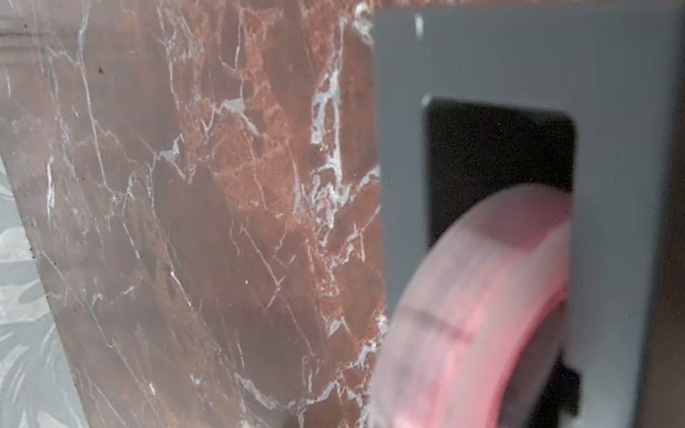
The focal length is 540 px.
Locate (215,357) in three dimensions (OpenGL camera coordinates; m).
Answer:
(-0.069, -0.078, -0.337)

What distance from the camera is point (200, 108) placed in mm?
271

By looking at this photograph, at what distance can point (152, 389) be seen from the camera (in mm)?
475

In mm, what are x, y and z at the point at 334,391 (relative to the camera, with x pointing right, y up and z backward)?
(-2, -69, -230)

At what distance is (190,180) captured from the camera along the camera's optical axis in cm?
30.3

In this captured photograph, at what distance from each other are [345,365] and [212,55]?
0.133 meters

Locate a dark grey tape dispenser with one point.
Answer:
[679, 253]

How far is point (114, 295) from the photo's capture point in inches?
19.43

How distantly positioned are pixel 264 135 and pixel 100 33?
0.595ft

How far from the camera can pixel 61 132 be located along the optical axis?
49.7cm

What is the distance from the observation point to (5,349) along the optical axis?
817 mm

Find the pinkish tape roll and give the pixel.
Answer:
[473,377]

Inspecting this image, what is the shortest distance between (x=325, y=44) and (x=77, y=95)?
0.303 metres

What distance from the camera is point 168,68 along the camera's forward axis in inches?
11.42

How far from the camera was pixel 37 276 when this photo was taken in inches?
33.14

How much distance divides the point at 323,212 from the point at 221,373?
0.545 feet
